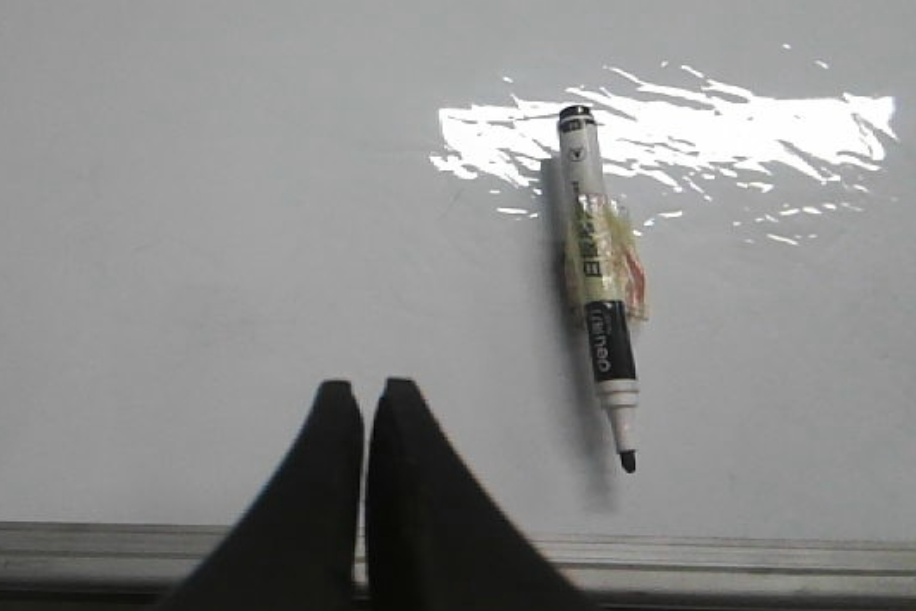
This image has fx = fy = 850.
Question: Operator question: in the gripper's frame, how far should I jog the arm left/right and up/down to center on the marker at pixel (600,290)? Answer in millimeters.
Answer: 85 millimeters right and 62 millimeters down

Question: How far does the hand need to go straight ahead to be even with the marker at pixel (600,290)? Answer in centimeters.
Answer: 17.0 centimeters

